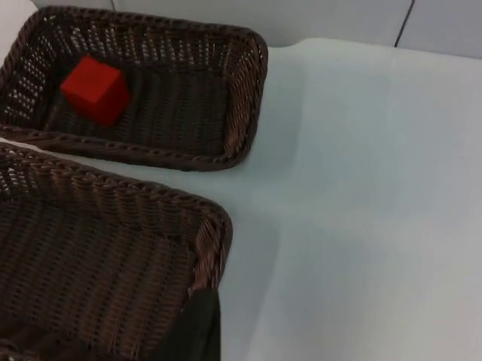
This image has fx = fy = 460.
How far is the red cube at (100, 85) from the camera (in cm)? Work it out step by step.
True size ≈ 6.7 cm
Edge pixels: (80, 113), (113, 68)
Apparent size = sqrt((113 - 80)^2 + (113 - 68)^2) = 56 px
Distance = focal length * true size / apparent size = 460 * 6.7 / 56 = 55.0 cm
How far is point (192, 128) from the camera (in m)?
0.544
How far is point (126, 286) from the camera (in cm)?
46.3
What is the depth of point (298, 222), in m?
0.507
